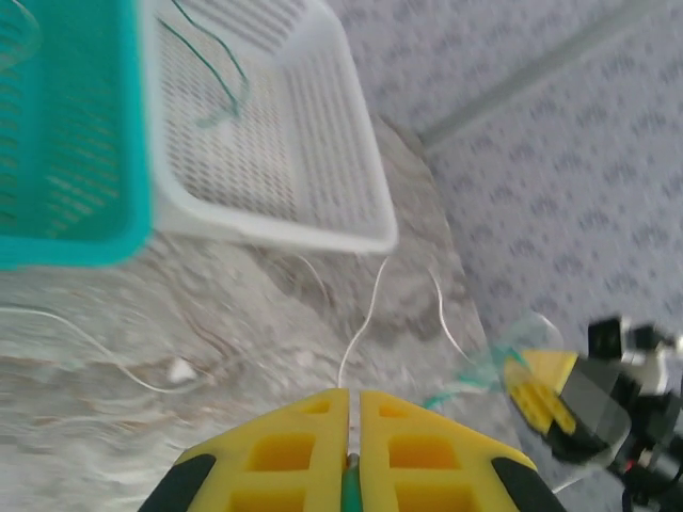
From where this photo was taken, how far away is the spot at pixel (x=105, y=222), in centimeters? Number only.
24.5
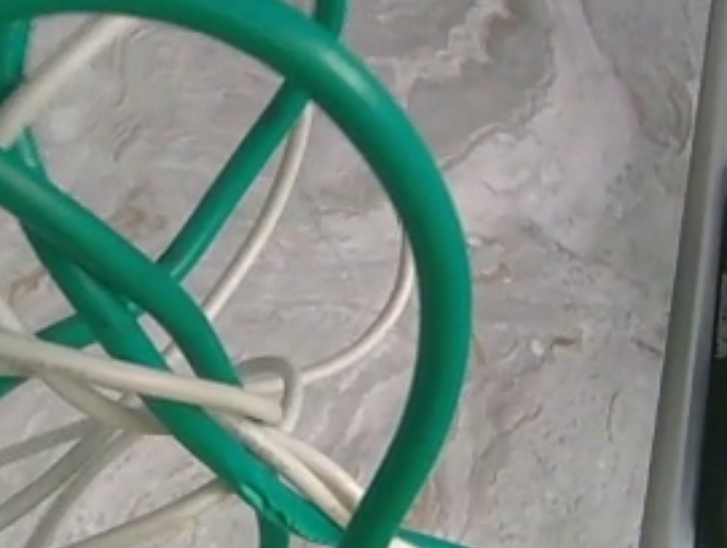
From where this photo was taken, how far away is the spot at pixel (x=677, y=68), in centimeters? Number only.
49.1
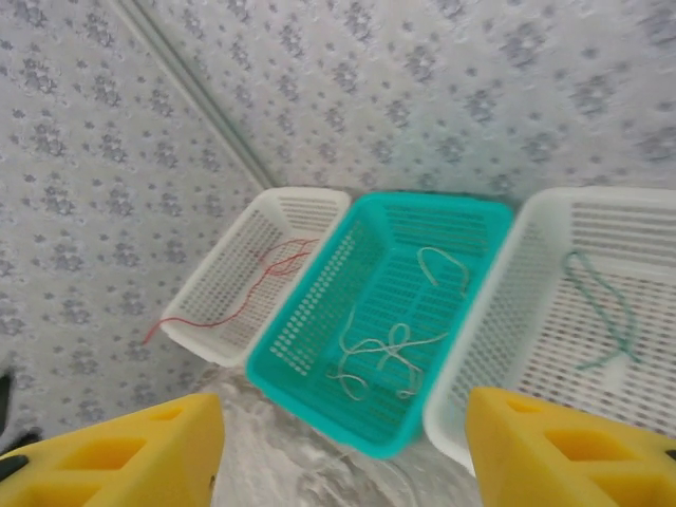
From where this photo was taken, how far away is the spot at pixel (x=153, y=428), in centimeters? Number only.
7.3
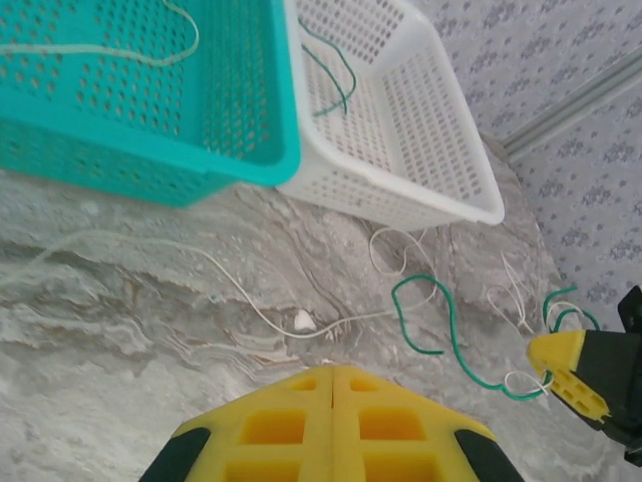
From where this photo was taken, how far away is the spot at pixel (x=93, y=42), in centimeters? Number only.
31.9
